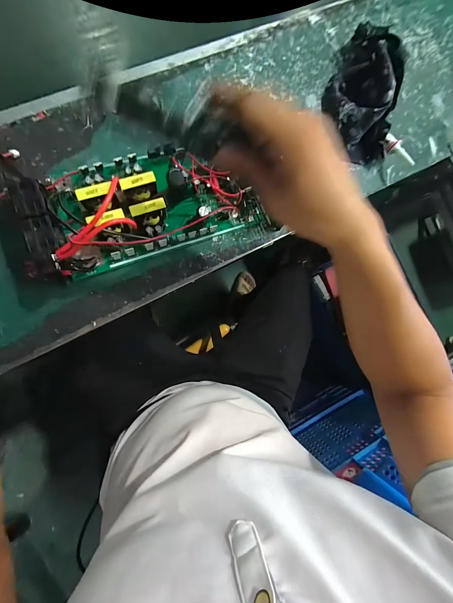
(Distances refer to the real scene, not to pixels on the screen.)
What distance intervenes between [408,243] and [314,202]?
4.471ft

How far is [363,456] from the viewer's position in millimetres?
599

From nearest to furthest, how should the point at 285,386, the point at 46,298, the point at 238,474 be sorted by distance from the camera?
the point at 238,474
the point at 46,298
the point at 285,386

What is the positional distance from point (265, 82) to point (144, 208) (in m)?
0.267

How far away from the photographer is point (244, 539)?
0.633ft

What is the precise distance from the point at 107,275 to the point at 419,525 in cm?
39.2

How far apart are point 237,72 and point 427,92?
314mm

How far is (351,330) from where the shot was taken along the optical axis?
0.297 m

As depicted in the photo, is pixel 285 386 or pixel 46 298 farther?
pixel 285 386

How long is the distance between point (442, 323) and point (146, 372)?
4.671 ft

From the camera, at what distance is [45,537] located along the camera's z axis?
0.915 m

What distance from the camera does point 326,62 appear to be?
1.258 ft

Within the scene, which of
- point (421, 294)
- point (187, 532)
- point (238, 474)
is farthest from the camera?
point (421, 294)

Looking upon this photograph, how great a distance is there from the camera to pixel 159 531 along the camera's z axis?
0.724ft

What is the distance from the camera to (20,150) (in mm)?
315

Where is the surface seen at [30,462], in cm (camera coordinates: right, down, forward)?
(-73.3, 60.3, 95.5)

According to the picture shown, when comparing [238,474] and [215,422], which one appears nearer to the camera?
[238,474]

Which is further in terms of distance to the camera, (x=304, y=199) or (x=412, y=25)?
(x=412, y=25)

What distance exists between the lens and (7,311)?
304 mm

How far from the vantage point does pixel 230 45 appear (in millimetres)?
366

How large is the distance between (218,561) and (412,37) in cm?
71.7

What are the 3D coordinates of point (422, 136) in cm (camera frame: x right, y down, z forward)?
(31.5, -26.5, 41.0)

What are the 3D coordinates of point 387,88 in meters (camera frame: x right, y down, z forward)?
(0.207, -0.274, 0.327)
